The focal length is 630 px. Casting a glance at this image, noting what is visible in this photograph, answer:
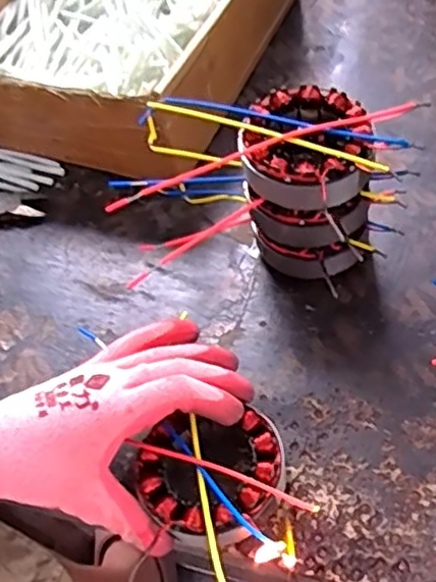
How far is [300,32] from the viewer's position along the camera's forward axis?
2.224ft

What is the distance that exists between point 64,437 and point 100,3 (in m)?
0.449

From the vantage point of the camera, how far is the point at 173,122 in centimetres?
51.9

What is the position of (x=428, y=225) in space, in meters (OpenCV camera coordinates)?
(0.171, -0.052, 0.494)

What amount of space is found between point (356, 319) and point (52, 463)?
0.227 metres

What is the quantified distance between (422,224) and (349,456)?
206 millimetres

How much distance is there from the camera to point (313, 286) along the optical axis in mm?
479

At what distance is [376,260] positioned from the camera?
480 millimetres

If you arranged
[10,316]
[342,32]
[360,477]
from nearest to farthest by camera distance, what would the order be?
[360,477], [10,316], [342,32]

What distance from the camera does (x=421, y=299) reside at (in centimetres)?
45.7

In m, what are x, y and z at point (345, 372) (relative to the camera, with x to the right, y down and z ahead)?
(0.091, 0.058, 0.431)

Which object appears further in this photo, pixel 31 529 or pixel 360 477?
pixel 31 529

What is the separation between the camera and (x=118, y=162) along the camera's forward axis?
560 mm

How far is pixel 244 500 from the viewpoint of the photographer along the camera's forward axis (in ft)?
1.162

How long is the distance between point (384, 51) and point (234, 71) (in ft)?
0.536

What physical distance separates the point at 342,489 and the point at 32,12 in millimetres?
521

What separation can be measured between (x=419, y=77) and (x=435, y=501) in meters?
0.418

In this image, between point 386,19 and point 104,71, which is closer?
point 104,71

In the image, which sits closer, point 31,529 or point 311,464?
point 311,464

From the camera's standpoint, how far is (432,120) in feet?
1.864

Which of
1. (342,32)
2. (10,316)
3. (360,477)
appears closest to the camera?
(360,477)

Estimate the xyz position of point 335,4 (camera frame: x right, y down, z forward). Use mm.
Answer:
(130, -297, 689)

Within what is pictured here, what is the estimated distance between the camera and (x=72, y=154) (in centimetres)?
58.6
